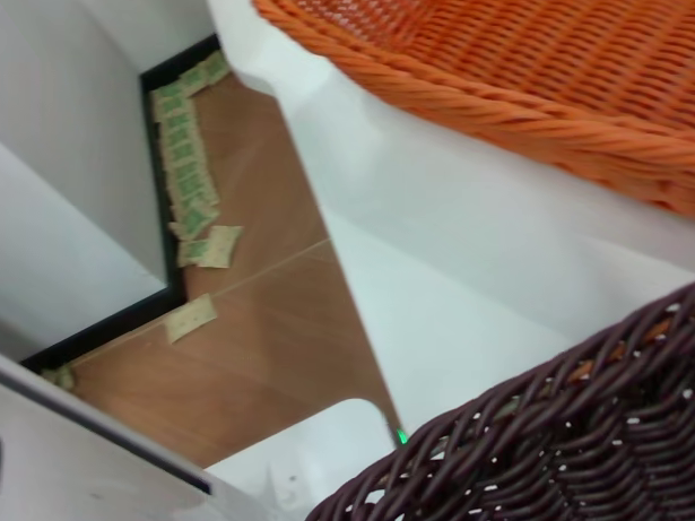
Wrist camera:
[request] Estimate the camera's range to the orange basket at (x=528, y=69).
a. 29.8 in
b. 62.7 in
c. 14.2 in
[reply] c
[request] Estimate the camera's range to the spot at pixel (x=546, y=321).
a. 5.4 in
b. 11.4 in
[reply] b
[request] Estimate the camera's range to the spot at pixel (x=107, y=79).
a. 68.1 in
b. 146.7 in
c. 14.6 in
d. 31.6 in
[reply] a
[request] Estimate the camera's range to the spot at pixel (x=535, y=240).
a. 71.4 in
b. 39.8 in
c. 22.2 in
d. 12.4 in
[reply] d
[request] Estimate the camera's range to the spot at pixel (x=580, y=453).
a. 12.3 in
b. 8.0 in
[reply] b
